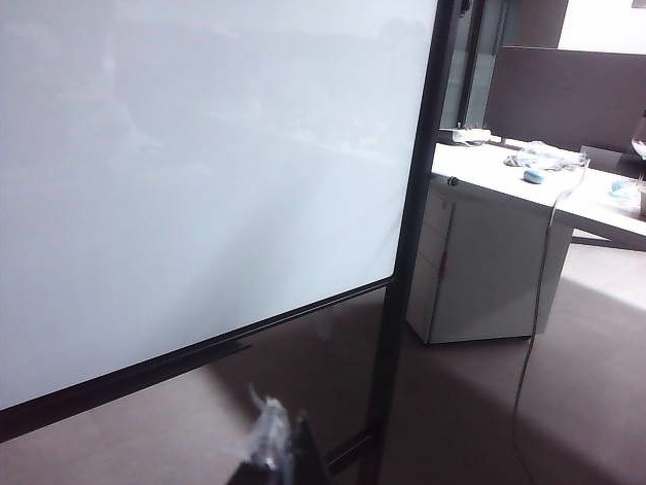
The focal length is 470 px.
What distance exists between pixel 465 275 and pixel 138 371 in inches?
50.88

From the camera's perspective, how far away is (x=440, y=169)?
1.214 metres

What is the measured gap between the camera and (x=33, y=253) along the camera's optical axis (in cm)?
39.6

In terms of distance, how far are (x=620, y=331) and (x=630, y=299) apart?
38.6 cm

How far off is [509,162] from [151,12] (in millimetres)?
1184

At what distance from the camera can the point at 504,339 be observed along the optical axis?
1816 mm

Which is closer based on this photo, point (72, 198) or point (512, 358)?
point (72, 198)

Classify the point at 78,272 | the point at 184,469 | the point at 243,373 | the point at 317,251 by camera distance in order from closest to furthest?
the point at 78,272
the point at 317,251
the point at 184,469
the point at 243,373

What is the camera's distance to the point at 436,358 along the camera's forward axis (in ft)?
5.452

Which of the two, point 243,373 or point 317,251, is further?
point 243,373

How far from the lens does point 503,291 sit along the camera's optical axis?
1.666 meters

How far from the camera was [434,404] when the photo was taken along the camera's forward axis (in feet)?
4.734

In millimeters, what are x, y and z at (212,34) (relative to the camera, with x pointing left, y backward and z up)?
(101, -434, 191)

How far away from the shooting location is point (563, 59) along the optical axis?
1506 millimetres

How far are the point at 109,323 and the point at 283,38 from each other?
0.335 meters

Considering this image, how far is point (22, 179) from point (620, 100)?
1.590 m

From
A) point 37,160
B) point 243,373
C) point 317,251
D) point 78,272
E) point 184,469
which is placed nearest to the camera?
point 37,160

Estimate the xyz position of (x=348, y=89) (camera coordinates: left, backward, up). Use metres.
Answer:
(-0.031, -0.568, 0.186)

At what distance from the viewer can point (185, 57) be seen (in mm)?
425

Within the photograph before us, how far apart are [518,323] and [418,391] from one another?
1.756 feet

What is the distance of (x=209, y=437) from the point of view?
131.3 cm

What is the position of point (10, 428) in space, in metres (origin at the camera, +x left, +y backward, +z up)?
(0.271, -0.411, -0.162)

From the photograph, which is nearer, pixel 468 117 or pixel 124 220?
pixel 124 220
